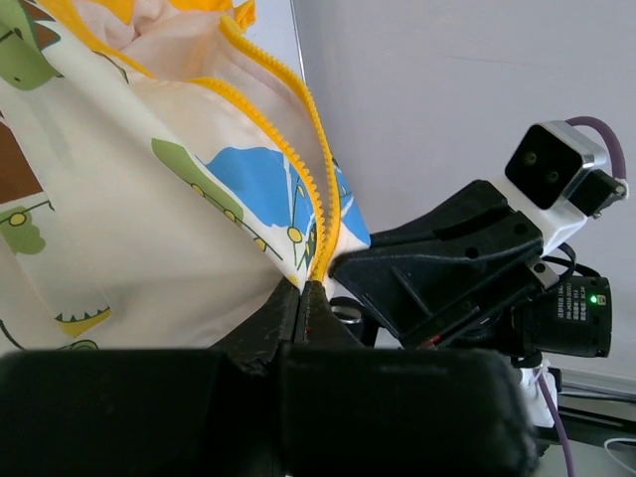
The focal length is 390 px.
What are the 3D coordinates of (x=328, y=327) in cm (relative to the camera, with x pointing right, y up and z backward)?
(0.2, -2.1, -9.4)

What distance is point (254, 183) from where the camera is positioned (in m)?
0.136

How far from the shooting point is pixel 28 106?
0.420 feet

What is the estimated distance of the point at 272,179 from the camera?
141mm

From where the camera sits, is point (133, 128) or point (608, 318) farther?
point (608, 318)

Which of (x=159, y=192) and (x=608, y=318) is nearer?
(x=159, y=192)

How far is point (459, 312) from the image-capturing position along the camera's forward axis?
8.96 inches

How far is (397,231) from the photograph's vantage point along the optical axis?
218 millimetres

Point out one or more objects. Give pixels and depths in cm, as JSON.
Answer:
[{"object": "yellow zipper strip", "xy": [317, 203], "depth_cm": 15.8}, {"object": "jacket", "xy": [149, 189], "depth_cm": 14.8}]

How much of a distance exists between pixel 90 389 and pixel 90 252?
0.455ft

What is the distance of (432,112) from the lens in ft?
2.036

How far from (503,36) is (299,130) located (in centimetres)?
51.7

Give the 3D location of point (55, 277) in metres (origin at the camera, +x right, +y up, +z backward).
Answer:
(-0.102, -0.014, -0.150)

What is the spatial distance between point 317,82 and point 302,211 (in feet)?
1.981

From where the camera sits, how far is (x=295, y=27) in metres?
0.596

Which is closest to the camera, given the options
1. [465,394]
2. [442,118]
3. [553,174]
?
[465,394]

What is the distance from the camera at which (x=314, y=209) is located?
0.154 metres

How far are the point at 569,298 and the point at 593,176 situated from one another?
9.1cm
